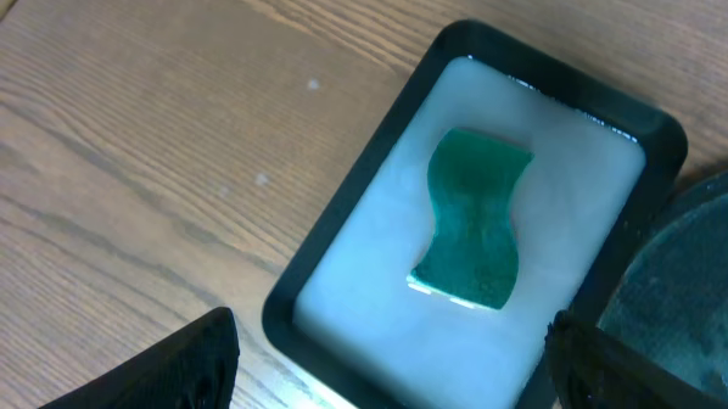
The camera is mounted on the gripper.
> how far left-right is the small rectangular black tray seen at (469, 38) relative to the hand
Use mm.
Right by 57 mm.
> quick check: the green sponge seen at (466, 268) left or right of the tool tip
Right.
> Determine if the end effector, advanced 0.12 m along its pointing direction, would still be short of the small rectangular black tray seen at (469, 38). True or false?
True.
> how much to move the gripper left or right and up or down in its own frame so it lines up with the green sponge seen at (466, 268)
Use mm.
Right by 49 mm and down by 90 mm.
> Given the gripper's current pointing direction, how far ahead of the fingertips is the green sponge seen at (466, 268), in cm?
About 14.2 cm.
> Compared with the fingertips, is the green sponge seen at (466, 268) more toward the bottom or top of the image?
Top.
